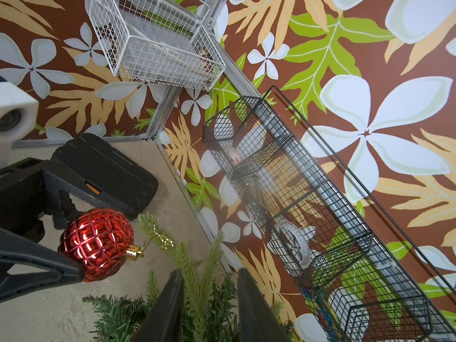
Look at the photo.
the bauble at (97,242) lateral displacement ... Left 0.084 m.
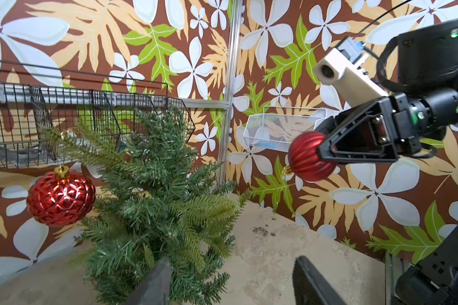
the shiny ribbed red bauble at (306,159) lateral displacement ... Right 0.083 m.
